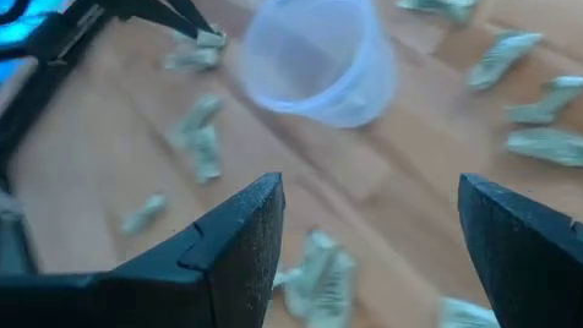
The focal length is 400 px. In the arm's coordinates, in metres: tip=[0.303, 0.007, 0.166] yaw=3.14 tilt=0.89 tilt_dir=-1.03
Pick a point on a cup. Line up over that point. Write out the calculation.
Cup: pixel (314, 45)
Where the gripper would land: (508, 236)
Offset right in the picture ≈ -0.128 m
Offset up in the picture ≈ 0.160 m
Picture right, in the arm's axes = (cos(yaw), sin(yaw)) = (cos(3.14), sin(3.14)) = (-1.000, 0.002)
Picture up, in the arm's axes = (-sin(yaw), cos(yaw)) = (-0.002, -1.000)
Move = offset right × picture right + offset up × picture up = -0.128 × (-1.000, 0.002) + 0.160 × (-0.002, -1.000) = (0.128, -0.160) m
Goal = tip + move = (0.303, 0.007) + (0.128, -0.160) = (0.431, -0.153) m
Length of the move = √(0.128² + (-0.160)²) = 0.205 m
Lined up before moving (within 0.02 m)? 0.205 ≥ 0.02, so no
